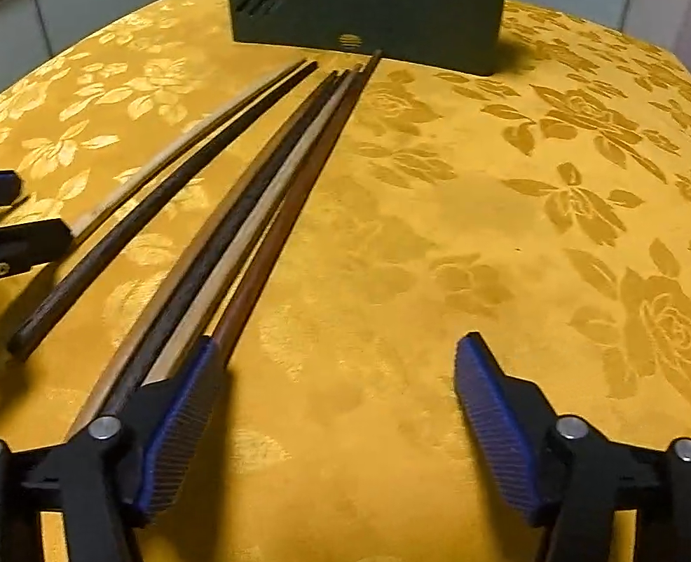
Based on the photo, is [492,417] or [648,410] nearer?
[492,417]

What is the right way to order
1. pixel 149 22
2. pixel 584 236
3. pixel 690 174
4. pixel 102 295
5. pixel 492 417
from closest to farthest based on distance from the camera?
pixel 492 417 < pixel 102 295 < pixel 584 236 < pixel 690 174 < pixel 149 22

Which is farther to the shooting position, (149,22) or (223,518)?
(149,22)

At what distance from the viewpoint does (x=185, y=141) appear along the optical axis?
20.5 centimetres

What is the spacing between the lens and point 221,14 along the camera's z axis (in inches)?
14.04

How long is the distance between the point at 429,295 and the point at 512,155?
106mm

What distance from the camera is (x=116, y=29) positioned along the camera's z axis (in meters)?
0.355

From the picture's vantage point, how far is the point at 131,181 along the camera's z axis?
185 millimetres

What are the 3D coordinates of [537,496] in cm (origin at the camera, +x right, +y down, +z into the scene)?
(3.3, 3.8, 6.3)

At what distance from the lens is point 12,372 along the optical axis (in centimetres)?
12.2

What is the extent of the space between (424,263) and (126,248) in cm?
12.0

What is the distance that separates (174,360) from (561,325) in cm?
13.3

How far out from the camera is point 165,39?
316 millimetres

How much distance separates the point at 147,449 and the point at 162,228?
0.388ft

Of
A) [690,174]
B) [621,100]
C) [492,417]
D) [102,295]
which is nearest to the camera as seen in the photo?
[492,417]

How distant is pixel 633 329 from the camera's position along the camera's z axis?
0.140 m

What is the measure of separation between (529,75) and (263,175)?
0.225m

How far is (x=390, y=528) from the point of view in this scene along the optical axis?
0.102 m

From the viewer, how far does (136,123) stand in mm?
223

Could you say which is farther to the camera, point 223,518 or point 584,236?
point 584,236

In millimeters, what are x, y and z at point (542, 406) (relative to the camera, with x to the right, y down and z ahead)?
(42, 28, 84)

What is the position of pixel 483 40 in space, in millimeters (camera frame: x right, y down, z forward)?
(95, -160, 249)

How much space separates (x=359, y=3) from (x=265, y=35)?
0.084m
